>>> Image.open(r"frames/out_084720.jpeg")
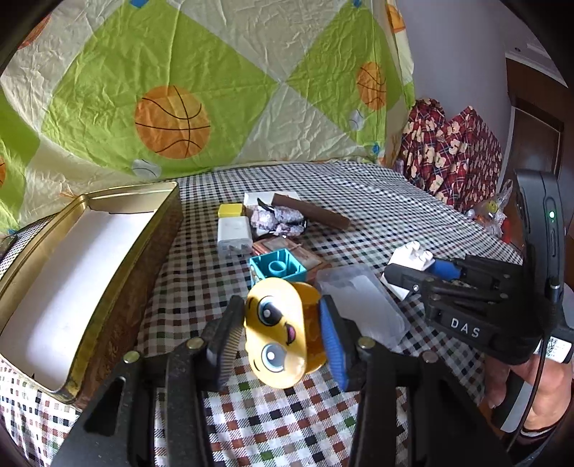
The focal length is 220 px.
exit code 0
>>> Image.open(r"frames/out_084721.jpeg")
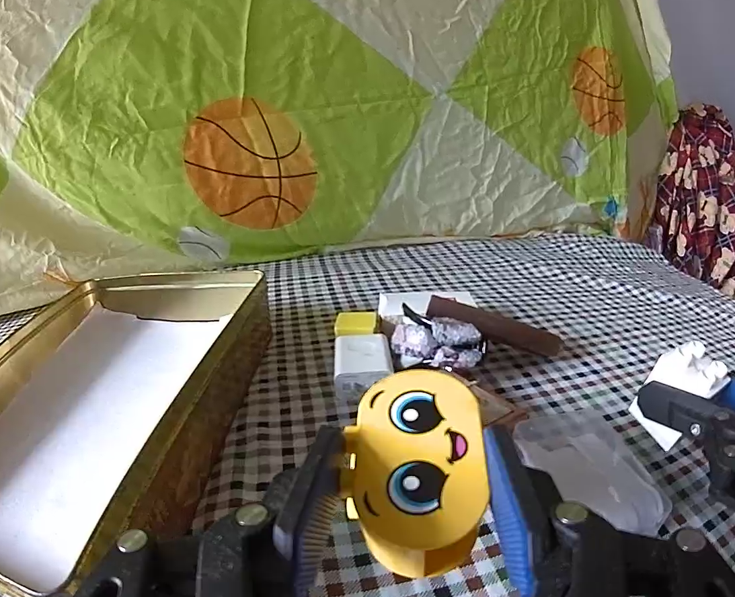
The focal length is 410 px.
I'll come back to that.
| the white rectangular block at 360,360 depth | 0.26 metres. |
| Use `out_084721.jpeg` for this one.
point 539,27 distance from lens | 0.48 metres. |
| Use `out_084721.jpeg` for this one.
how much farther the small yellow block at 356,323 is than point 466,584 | 0.17 metres. |
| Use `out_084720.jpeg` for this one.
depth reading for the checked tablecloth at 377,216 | 0.33 metres. |
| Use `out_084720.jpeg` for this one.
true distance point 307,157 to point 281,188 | 0.19 metres. |
